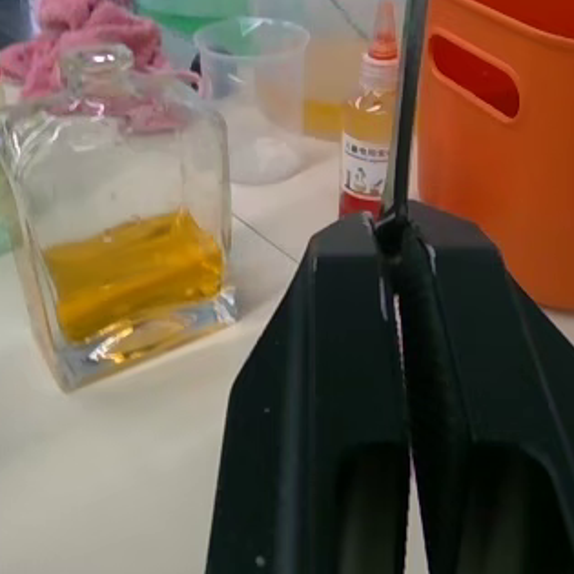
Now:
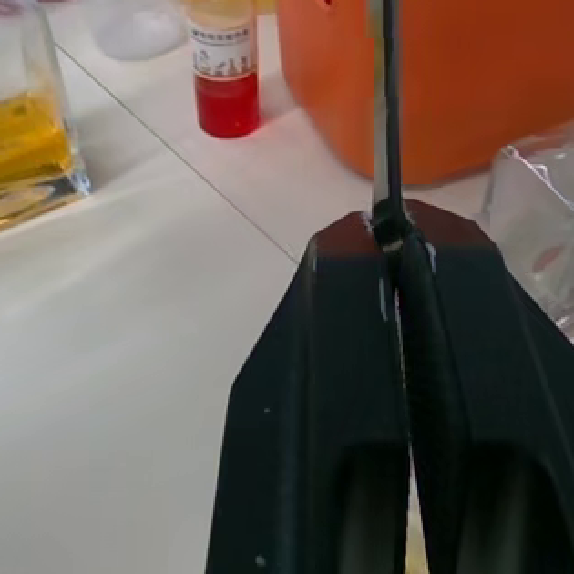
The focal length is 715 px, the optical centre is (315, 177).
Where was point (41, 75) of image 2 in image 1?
[208, 187]
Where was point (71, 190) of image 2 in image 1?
[215, 318]
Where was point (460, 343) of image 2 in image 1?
on the gripper
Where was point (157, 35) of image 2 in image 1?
[277, 161]
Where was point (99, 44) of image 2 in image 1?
hidden
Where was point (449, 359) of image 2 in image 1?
on the gripper
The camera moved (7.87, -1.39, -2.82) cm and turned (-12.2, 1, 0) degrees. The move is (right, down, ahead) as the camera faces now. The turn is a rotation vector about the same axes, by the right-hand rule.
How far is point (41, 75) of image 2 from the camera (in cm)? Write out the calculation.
Same point in image 1: (208, 187)
Lens distortion: small
With the camera's turn undone = (208, 187) rotated by (12.2, -1, 0) degrees = (193, 33)
Shift in x = 193 - 41 = 152 px
Pixels from centre = 193 - 315 = -122 px
Depth = (focal length * move right - pixels from centre * move ahead) / shift = (715 * 7.87 - (-122) * (-2.82)) / 152 = (5627.05 - 344.04) / 152 = 5283.01 / 152 = 34.8 cm
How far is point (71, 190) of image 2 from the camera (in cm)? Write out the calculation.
Same point in image 1: (215, 318)
Lens distortion: small
With the camera's turn undone = (215, 318) rotated by (12.2, -1, 0) degrees = (204, 164)
Shift in x = 204 - 71 = 133 px
Pixels from centre = 204 - 315 = -111 px
Depth = (focal length * move right - pixels from centre * move ahead) / shift = (715 * 7.87 - (-111) * (-2.82)) / 133 = (5627.05 - 313.02) / 133 = 5314.03 / 133 = 40.0 cm
